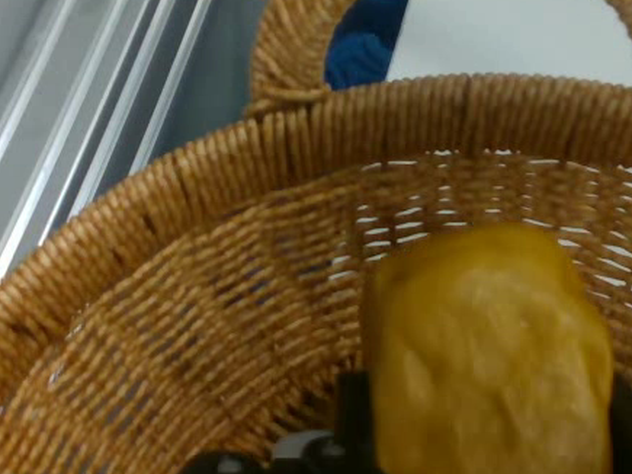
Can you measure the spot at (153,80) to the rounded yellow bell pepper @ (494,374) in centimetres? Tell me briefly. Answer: That's roughly 34.2 cm.
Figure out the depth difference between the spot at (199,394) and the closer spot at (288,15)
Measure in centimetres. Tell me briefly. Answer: 4.8 cm farther.
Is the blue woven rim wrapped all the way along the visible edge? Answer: The woven rim is brown, not blue, and it is wrapped along the visible edge.
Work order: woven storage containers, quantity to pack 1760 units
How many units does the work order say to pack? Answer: The work order says to pack 1760 units.
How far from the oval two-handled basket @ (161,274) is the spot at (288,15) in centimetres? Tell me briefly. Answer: Around 7.8 cm.
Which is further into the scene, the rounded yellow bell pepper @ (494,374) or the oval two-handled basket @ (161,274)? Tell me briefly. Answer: My answer is the oval two-handled basket.
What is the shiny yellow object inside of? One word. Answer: Basket
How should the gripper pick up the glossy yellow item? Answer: Close slowly with light, even force, since its smooth surface could slip or dent.
